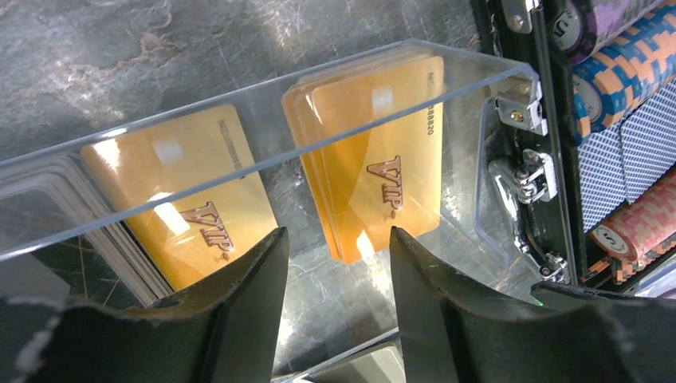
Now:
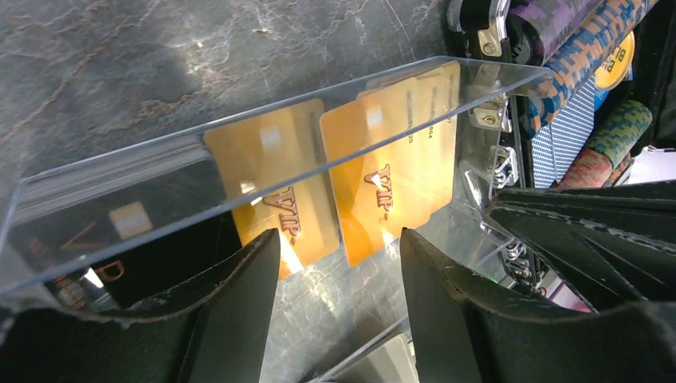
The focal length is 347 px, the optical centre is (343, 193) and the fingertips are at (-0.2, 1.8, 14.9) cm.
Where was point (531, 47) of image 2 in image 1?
[581, 22]
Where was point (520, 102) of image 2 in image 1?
[560, 97]
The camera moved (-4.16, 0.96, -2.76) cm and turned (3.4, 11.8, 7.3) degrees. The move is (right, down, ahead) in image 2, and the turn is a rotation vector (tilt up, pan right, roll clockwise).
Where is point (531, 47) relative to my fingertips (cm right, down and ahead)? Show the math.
In image 1: (581, 22)
Lens distortion: small
With the camera's turn undone = (581, 22) rotated by (-3.4, -11.8, -7.3) degrees = (465, 42)
Shift in x = 465 - 531 = -66 px
Pixels from centre = 465 - 343 = 122 px
Depth = (focal length × move right - pixels from centre × move ahead) / shift = (347 × (-4.16) - 122 × (-2.76)) / (-66) = (-1443.52 - (-336.72)) / (-66) = -1106.8 / (-66) = 16.8 cm
Right of the camera = (x - centre x) × depth / focal length = (531 - 343) × 16.8 / 347 = 9.1 cm
Down from the camera = (y - centre y) × depth / focal length = (47 - 193) × 16.8 / 347 = -7.1 cm
Offset = (right, down, depth) - fingertips = (9.1, -7.1, 16.8) - (-0.2, 1.8, 14.9) = (9.3, -8.9, 1.9) cm
Between the fingers? no
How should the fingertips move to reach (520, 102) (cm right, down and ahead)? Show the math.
In image 1: (560, 97)
Lens distortion: small
With the camera's turn undone = (560, 97) rotated by (-3.4, -11.8, -7.3) degrees = (458, 107)
Shift in x = 458 - 520 = -62 px
Pixels from centre = 458 - 343 = 115 px
Depth = (focal length × move right - pixels from centre × move ahead) / shift = (347 × (-4.16) - 115 × (-2.76)) / (-62) = (-1443.52 - (-317.4)) / (-62) = -1126.12 / (-62) = 18.2 cm
Right of the camera = (x - centre x) × depth / focal length = (520 - 343) × 18.2 / 347 = 9.3 cm
Down from the camera = (y - centre y) × depth / focal length = (102 - 193) × 18.2 / 347 = -4.8 cm
Offset = (right, down, depth) - fingertips = (9.3, -4.8, 18.2) - (-0.2, 1.8, 14.9) = (9.5, -6.6, 3.3) cm
Between the fingers? no
